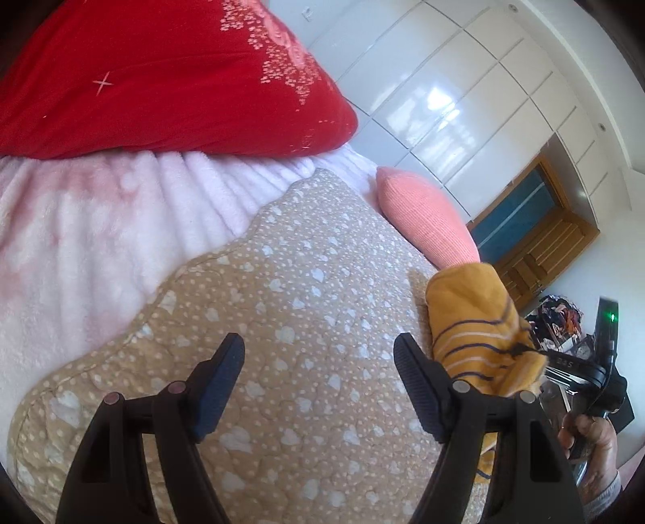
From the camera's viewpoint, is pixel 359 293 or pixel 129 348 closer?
pixel 129 348

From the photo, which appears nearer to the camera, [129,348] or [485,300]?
[129,348]

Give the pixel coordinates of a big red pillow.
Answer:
[161,81]

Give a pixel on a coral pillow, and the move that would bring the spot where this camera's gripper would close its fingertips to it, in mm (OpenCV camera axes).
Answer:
(423,217), offset (250, -161, 417)

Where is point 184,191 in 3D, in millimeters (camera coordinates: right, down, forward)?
(-135, -79, 213)

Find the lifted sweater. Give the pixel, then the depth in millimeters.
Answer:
(471, 322), 291 millimeters

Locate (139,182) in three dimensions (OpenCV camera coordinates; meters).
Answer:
(-0.174, -0.085, 0.182)

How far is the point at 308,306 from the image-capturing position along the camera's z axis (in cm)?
22.9

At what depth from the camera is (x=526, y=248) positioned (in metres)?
2.326

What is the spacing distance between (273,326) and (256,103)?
240 mm

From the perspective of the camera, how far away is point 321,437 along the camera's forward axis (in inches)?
5.69

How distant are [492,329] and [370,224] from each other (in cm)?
29.3

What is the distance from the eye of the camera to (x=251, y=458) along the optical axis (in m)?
0.106

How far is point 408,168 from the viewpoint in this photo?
184.0cm

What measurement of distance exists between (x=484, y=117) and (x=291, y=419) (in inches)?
91.26

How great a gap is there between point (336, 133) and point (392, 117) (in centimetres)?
158.7

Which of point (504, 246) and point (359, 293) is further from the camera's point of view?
point (504, 246)

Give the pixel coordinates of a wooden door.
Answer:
[536,225]

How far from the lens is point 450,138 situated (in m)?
1.609

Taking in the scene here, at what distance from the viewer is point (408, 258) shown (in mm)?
496

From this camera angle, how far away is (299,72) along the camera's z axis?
0.249m
